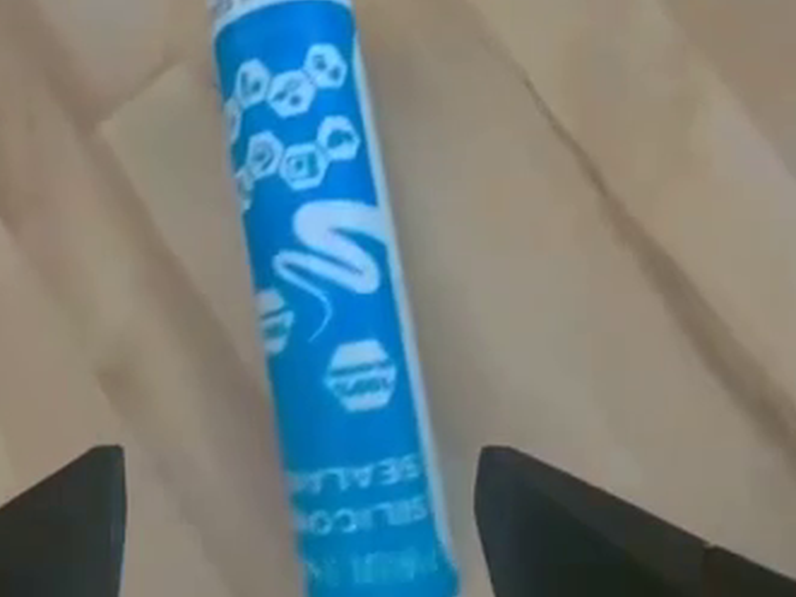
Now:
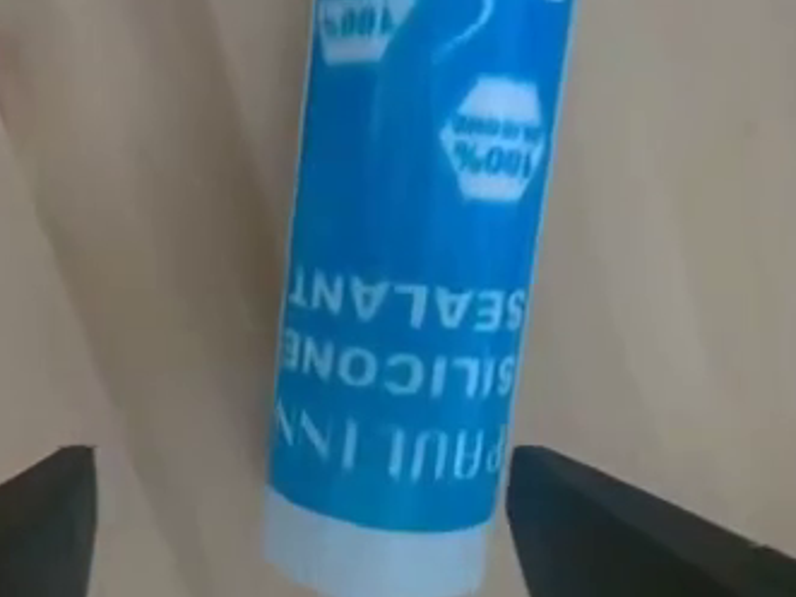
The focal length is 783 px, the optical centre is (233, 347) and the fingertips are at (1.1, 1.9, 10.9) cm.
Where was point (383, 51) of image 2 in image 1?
[284, 345]
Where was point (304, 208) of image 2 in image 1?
[282, 439]
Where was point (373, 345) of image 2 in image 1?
[325, 507]
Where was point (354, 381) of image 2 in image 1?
[322, 531]
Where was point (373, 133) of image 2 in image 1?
[290, 389]
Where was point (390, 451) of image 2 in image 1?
[352, 569]
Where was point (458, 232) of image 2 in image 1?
[352, 431]
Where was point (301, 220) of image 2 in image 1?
[276, 443]
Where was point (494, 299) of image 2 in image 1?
[389, 464]
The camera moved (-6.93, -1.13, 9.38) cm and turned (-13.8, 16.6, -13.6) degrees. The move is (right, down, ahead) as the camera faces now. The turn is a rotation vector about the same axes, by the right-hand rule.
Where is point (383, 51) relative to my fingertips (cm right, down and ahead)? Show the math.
Match in image 1: (284, 345)
Lens distortion: small
Without the rotation = (284, 345) rotated by (13.8, -16.6, 13.6) degrees = (76, 136)
Parallax in x = 76 − 383 = -307 px
Pixels from centre = 76 − 233 = -157 px
Depth = (focal length × move right − pixels from centre × move ahead) ÷ parallax = (783 × (-6.93) − (-157) × 9.38) ÷ (-307) = (-5426.19 − (-1472.66)) ÷ (-307) = -3953.53 ÷ (-307) = 12.9 cm
Right of the camera = (x − centre x) × depth ÷ focal length = (383 − 233) × 12.9 ÷ 783 = 2.5 cm
Down from the camera = (y − centre y) × depth ÷ focal length = (51 − 347) × 12.9 ÷ 783 = -4.9 cm
Offset = (right, down, depth) − fingertips = (2.5, -4.9, 12.9) − (1.1, 1.9, 10.9) = (1.4, -6.8, 2.0) cm
If I closed now, would that point be between the fingertips? no
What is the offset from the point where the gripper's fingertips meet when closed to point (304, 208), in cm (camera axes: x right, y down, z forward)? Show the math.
Match in image 1: (282, 439)
Lens distortion: small
Without the rotation = (282, 439) rotated by (13.8, -16.6, 13.6) degrees = (52, 231)
Parallax in x = 52 − 304 = -252 px
Pixels from centre = 52 − 233 = -181 px
Depth = (focal length × move right − pixels from centre × move ahead) ÷ parallax = (783 × (-6.93) − (-181) × 9.38) ÷ (-252) = (-5426.19 − (-1697.78)) ÷ (-252) = -3728.41 ÷ (-252) = 14.8 cm
Right of the camera = (x − centre x) × depth ÷ focal length = (304 − 233) × 14.8 ÷ 783 = 1.3 cm
Down from the camera = (y − centre y) × depth ÷ focal length = (208 − 347) × 14.8 ÷ 783 = -2.6 cm
Offset = (right, down, depth) − fingertips = (1.3, -2.6, 14.8) − (1.1, 1.9, 10.9) = (0.2, -4.5, 3.9) cm
If I closed now, would that point be between the fingertips? no
